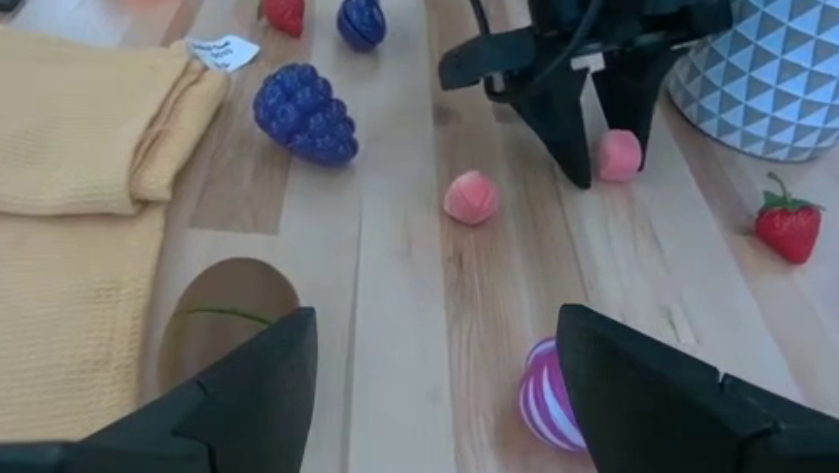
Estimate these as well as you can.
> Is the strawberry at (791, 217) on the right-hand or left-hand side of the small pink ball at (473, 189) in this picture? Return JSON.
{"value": "right"}
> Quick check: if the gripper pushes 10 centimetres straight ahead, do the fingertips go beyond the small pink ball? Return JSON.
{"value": false}
